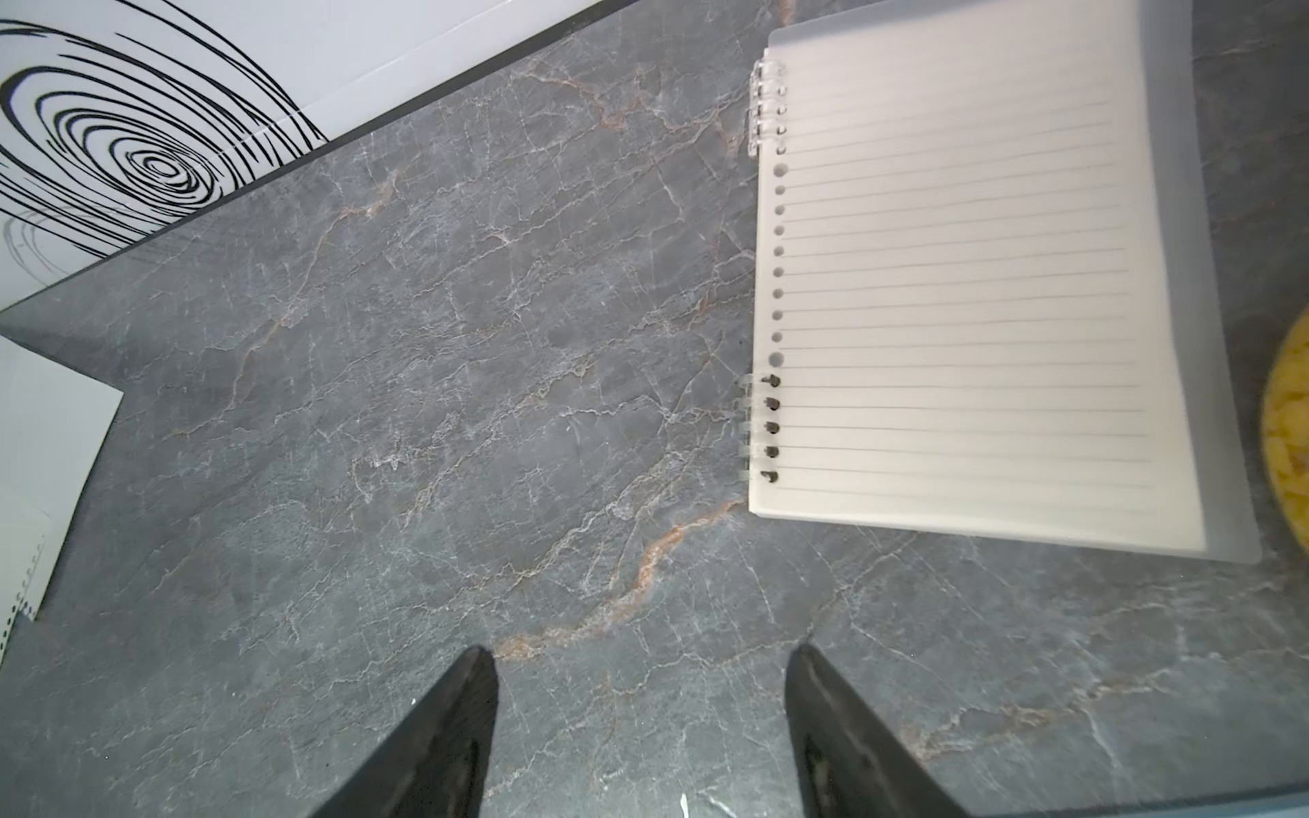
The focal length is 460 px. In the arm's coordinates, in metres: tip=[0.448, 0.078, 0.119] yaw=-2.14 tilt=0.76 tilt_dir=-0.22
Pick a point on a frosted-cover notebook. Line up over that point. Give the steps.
Frosted-cover notebook: pixel (978, 283)
Going straight down, the gripper lands at: (722, 597)
Gap right in the picture ≈ 0.107 m
Gap up in the picture ≈ 0.116 m
Picture right, in the arm's axes = (cos(yaw), sin(yaw)) = (cos(-2.14), sin(-2.14)) = (-0.539, -0.842)
Picture up, in the arm's axes = (-sin(yaw), cos(yaw)) = (0.842, -0.539)
Move = gap right × picture right + gap up × picture up = 0.107 × (-0.539, -0.842) + 0.116 × (0.842, -0.539) = (0.040, -0.153) m
New position = tip + move = (0.448, 0.078) + (0.040, -0.153) = (0.488, -0.075) m
Length of the move = √(0.040² + (-0.153)²) = 0.158 m
Already lined up (within 0.02 m)? 0.158 ≥ 0.02, so no
